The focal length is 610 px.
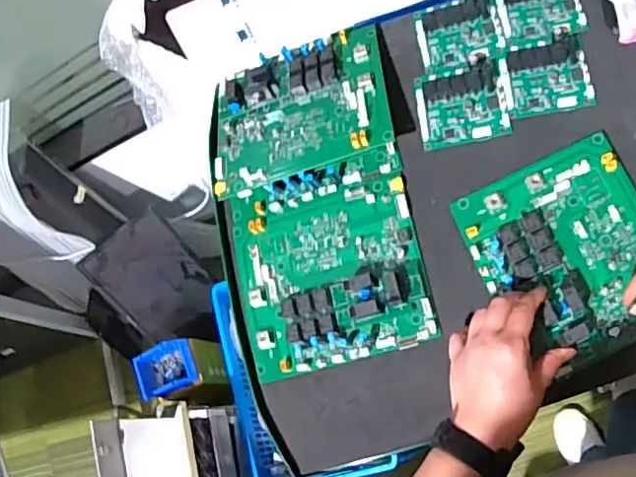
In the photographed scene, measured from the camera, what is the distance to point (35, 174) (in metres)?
1.251

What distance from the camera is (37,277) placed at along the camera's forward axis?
143.4cm

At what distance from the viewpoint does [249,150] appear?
2.152 feet

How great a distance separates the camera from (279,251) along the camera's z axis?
651mm

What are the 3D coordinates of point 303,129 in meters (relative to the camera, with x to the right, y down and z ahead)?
(-0.019, -0.113, 0.639)

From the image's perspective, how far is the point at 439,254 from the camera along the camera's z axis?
58.2 centimetres

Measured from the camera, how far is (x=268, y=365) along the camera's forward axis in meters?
0.627

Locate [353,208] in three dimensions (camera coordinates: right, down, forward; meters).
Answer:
(0.037, -0.031, 0.631)

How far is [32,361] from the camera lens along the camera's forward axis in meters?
1.742

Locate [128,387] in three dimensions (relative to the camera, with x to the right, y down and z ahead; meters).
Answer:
(-0.585, 0.416, 1.689)

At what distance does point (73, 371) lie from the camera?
6.131ft

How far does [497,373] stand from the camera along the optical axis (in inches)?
17.92
